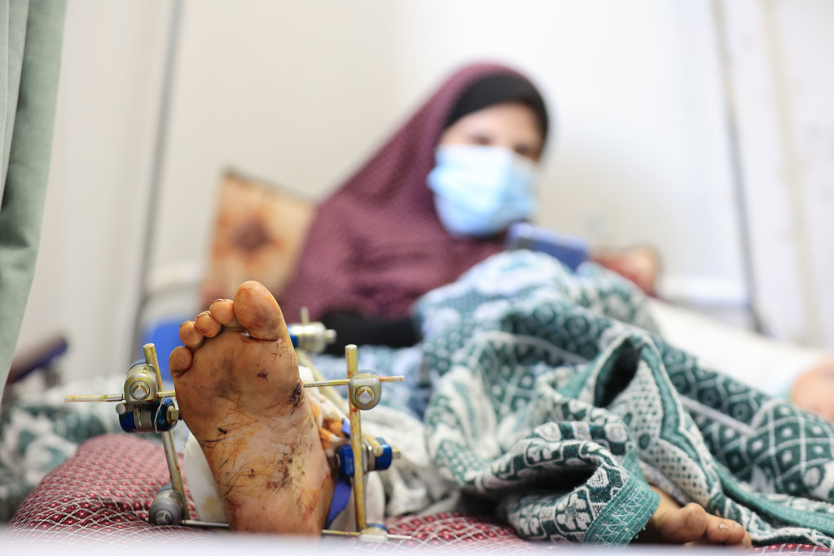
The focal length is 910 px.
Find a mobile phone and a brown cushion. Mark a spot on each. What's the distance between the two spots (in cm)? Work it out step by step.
Mobile phone: pixel (548, 243), depth: about 131.3 cm
Brown cushion: pixel (254, 236), depth: about 152.5 cm
Gap across the image: about 46.1 cm
Depth gap = 152.5 - 131.3 = 21.2 cm
Distance = sqrt(gap across the image^2 + depth gap^2) = sqrt(46.1^2 + 21.2^2) = 50.7 cm
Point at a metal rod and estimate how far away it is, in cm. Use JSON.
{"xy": [356, 443], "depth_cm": 75.7}
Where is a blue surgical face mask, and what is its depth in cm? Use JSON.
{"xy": [481, 188], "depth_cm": 143.8}
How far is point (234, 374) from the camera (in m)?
0.706
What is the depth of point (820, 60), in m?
1.675
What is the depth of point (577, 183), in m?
1.851
